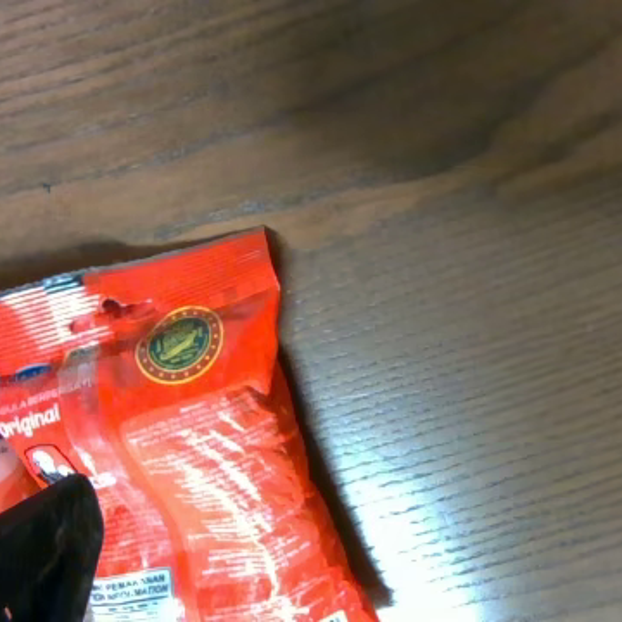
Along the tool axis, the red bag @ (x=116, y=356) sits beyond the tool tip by 8.6 centimetres.
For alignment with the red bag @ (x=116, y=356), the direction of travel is left.
